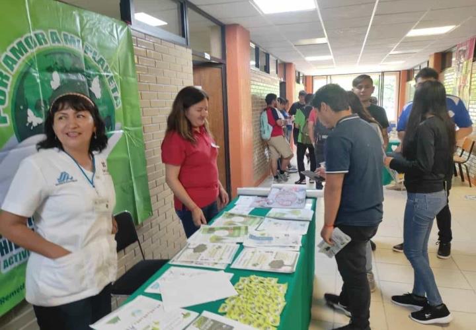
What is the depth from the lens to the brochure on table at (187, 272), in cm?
139.6
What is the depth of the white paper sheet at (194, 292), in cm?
127.2
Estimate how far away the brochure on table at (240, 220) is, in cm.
197.9
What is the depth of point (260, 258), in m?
1.493
